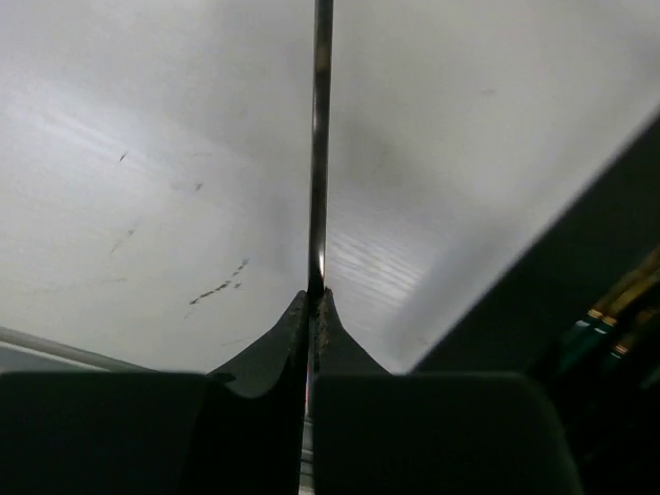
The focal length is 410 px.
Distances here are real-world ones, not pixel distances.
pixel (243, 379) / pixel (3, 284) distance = 17.6 cm.
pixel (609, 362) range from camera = 25.7 cm.
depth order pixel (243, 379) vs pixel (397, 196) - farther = Pixel (397, 196).
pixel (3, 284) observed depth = 18.7 cm.
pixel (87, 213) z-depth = 17.5 cm.
